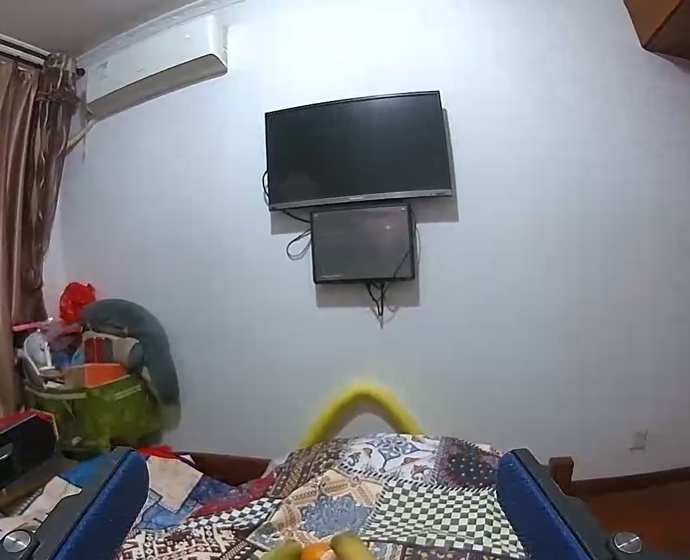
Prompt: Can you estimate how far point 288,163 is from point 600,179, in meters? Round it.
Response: about 1.28 m

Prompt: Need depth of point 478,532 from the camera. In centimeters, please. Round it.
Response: about 55 cm

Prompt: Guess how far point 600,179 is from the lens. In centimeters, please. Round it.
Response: about 145 cm

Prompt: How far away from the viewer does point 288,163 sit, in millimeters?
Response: about 1650 mm

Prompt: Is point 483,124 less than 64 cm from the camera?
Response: no

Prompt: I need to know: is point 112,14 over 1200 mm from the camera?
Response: yes

